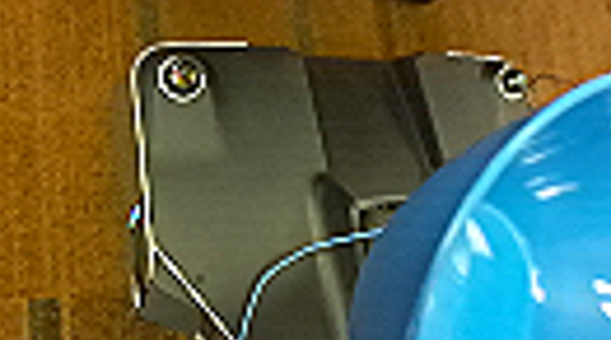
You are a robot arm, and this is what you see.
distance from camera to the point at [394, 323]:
7.1 inches
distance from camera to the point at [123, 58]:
29.8 inches
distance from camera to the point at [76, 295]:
25.8 inches
